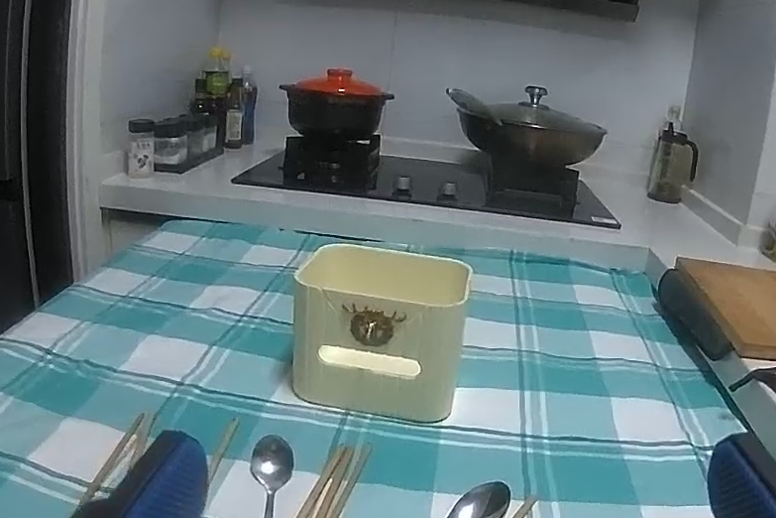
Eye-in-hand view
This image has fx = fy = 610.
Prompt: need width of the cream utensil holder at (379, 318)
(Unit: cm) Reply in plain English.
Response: The estimated width of the cream utensil holder at (379, 318) is 15.7 cm.

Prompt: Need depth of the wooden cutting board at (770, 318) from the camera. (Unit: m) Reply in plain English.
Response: Relative to the camera, the wooden cutting board at (770, 318) sits at a depth of 0.702 m.

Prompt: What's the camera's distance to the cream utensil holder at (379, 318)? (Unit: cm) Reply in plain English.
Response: Along the camera's viewing axis, the cream utensil holder at (379, 318) is 53.4 cm out.

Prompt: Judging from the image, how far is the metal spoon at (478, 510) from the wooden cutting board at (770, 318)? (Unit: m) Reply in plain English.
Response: distance from the metal spoon at (478, 510) to the wooden cutting board at (770, 318) is roughly 0.485 m

